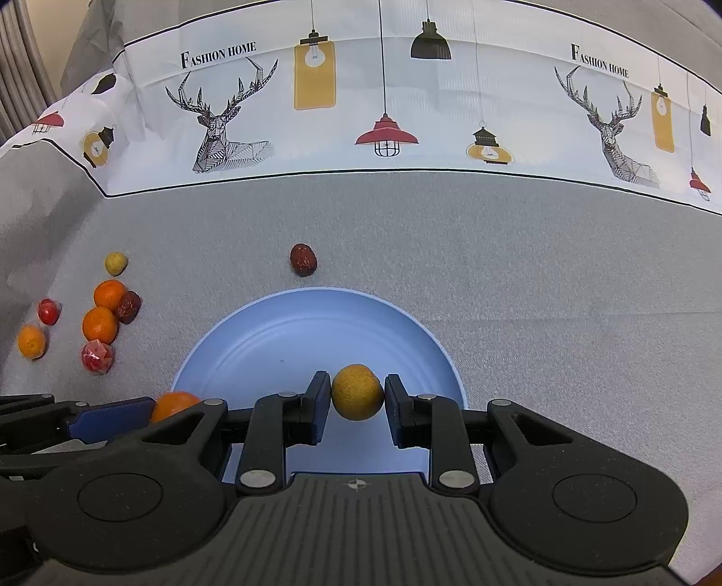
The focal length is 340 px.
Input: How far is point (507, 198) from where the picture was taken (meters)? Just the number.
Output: 0.342
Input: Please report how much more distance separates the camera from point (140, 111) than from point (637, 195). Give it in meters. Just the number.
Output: 0.070
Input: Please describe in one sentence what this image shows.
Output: A black gripper holds a small, round, yellowish object above a blue plate, with several other small, rounded items lying nearby on a grey cloth with a decorated border.
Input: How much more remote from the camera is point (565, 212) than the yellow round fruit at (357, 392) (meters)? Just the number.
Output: 0.195
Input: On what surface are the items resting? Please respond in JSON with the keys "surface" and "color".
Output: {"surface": "cloth", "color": "grey"}
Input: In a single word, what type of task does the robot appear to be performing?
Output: Grasping
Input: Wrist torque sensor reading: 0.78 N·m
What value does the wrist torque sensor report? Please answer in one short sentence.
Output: The wrist torque sensor reports 0.78 N·m.
